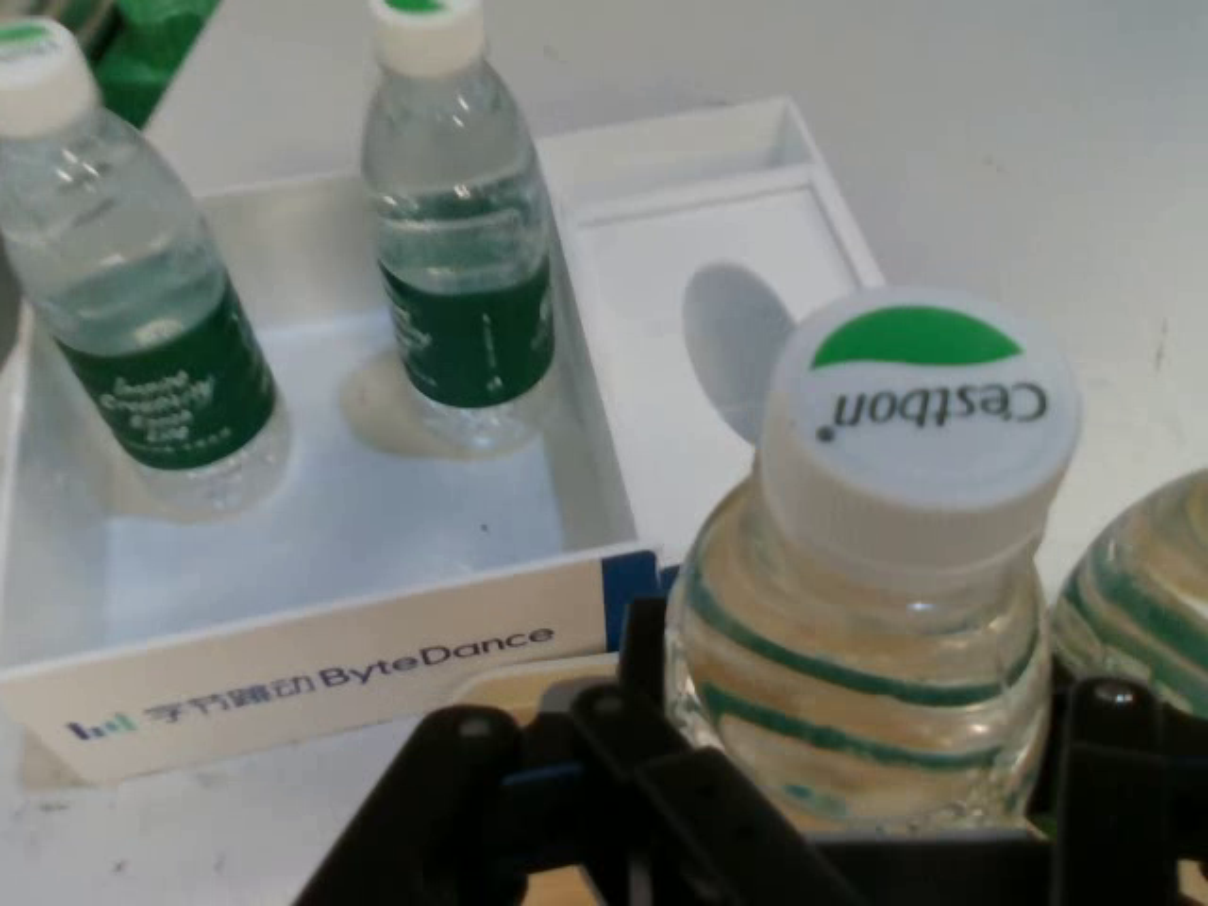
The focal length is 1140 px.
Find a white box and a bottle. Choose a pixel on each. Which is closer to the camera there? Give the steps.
White box: pixel (404, 567), depth ~ 42.3 cm
Bottle: pixel (116, 259), depth ~ 34.1 cm
Compare the depths: 34.1 < 42.3
Closer: bottle
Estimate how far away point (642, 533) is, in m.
0.338
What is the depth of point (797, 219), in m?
0.419
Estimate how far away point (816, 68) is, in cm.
59.4
